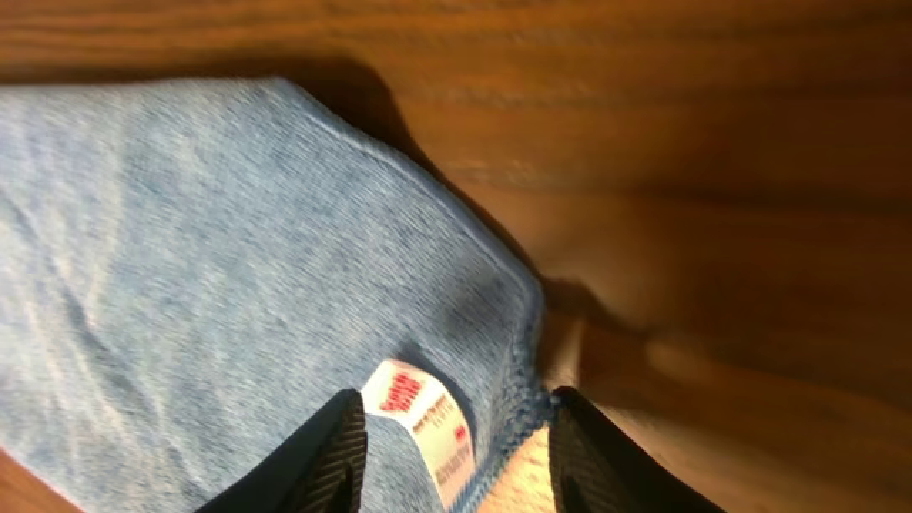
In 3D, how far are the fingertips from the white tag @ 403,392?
2.2 cm
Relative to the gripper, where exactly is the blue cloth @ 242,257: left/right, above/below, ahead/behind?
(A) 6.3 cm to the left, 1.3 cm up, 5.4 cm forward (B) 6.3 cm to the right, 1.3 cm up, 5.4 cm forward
(A)
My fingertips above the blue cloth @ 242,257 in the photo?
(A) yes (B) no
(B)
